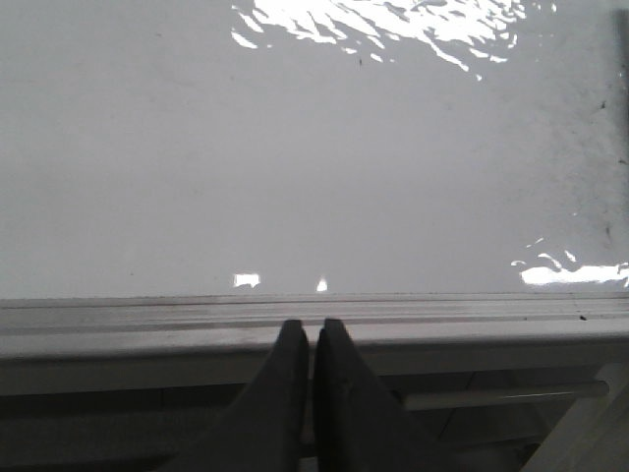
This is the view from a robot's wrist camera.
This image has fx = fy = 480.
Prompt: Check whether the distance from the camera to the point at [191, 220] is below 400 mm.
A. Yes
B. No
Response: A

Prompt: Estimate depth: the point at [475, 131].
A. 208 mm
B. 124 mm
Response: A

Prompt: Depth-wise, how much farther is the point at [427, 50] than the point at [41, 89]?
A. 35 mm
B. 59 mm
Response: A

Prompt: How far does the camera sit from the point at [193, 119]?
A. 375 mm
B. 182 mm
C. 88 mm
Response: B

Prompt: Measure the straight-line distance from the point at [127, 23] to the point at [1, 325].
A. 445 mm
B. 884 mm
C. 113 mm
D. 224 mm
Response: C

